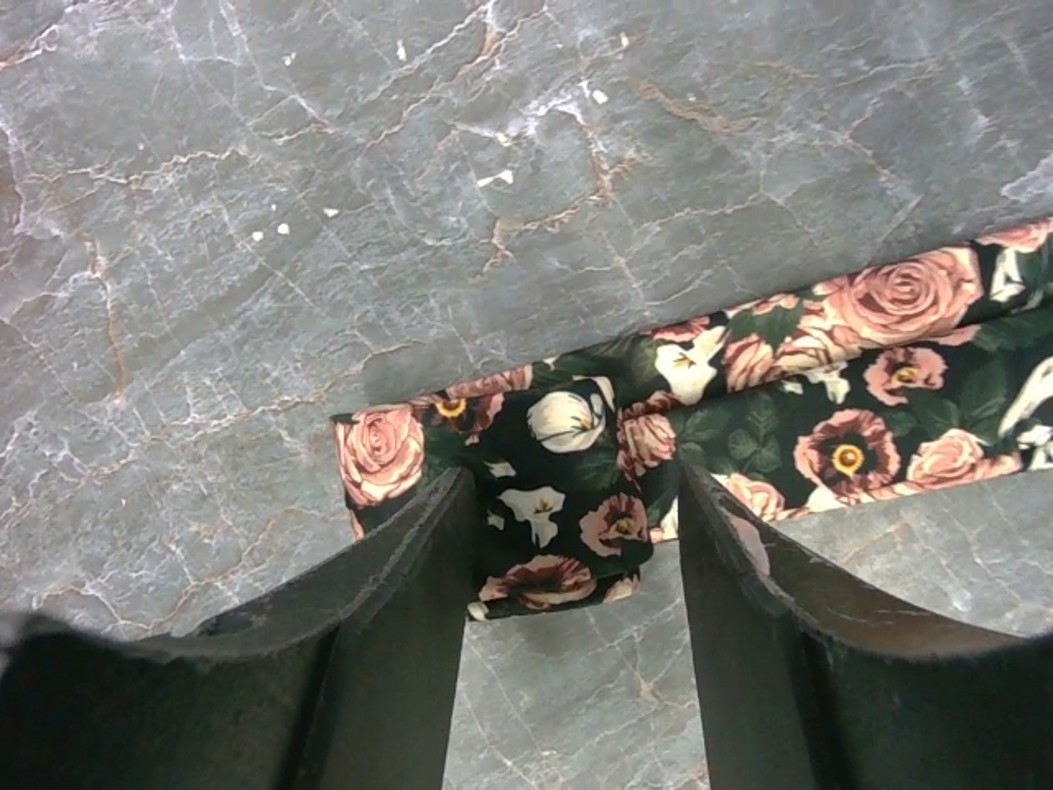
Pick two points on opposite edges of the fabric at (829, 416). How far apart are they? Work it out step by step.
Real size ≈ 5.3 cm
Endpoints: (797, 292), (852, 504)
Size in pixels = √((852 − 797)² + (504 − 292)²) = 219 px
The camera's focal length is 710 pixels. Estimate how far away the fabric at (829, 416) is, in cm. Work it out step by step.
Depth = focal length × real size ÷ size in pixels = 710 × 5.3 ÷ 219 = 17.2 cm
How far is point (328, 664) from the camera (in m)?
0.063
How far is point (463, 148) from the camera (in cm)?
18.4
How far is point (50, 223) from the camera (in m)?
0.190
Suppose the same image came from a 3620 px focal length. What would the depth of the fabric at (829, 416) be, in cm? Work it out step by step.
Depth = focal length × real size ÷ size in pixels = 3620 × 5.3 ÷ 219 = 87.6 cm
